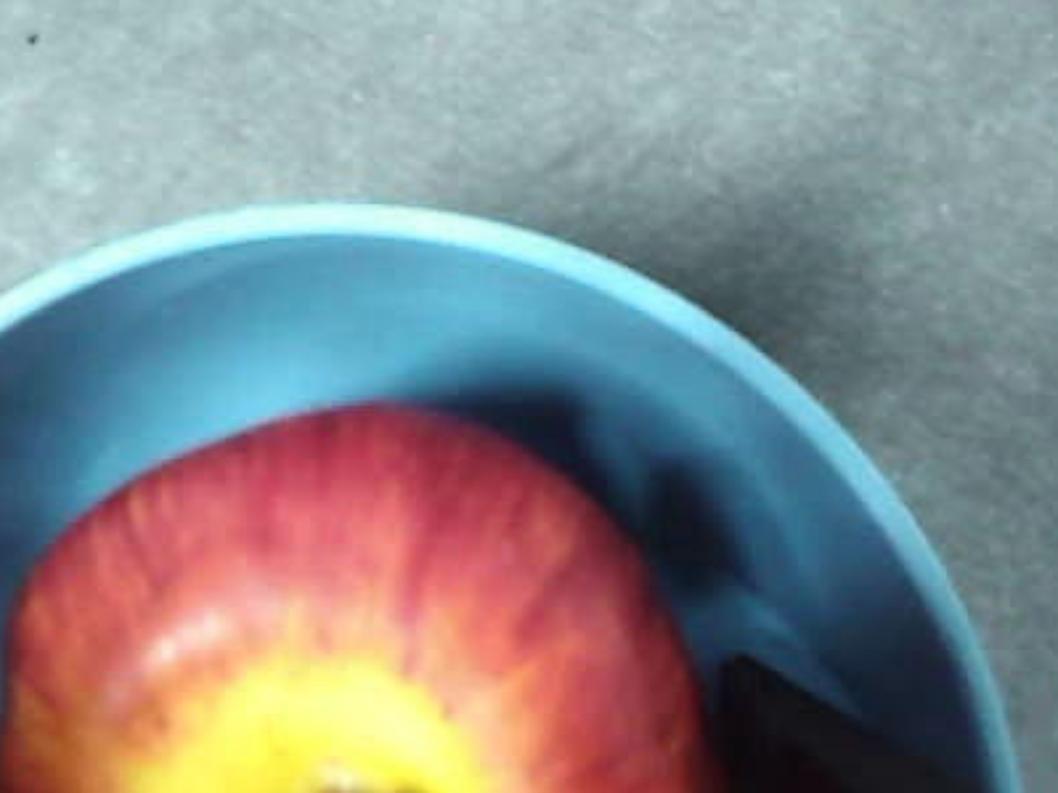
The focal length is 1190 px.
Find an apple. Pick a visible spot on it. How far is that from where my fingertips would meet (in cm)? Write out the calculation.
Where the fingertips would meet: pixel (362, 700), depth ≈ 12.3 cm
Apple: pixel (359, 775), depth ≈ 9.7 cm
Forward = object depth - fingertip depth = 9.7 - 12.3 = -2.6 cm
Right of the fingertips ≈ 0.0 cm
Down from the fingertips ≈ 0.0 cm
Distance = sqrt(forward^2 + right^2 + down^2) = sqrt((-2.6)^2 + 0.0^2 + 0.0^2) = 2.6 cm
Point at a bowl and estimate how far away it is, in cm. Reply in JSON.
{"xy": [181, 335], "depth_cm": 12.8}
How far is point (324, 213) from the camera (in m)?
0.112
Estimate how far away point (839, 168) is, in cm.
16.4
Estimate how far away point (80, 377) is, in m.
0.127
